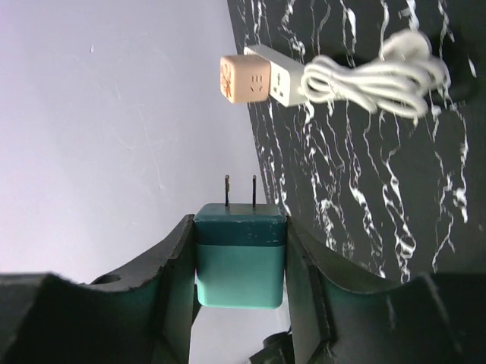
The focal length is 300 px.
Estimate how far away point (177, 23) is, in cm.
61.7
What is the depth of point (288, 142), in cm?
49.5
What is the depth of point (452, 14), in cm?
20.6
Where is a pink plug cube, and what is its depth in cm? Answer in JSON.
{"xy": [244, 72], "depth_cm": 40.5}
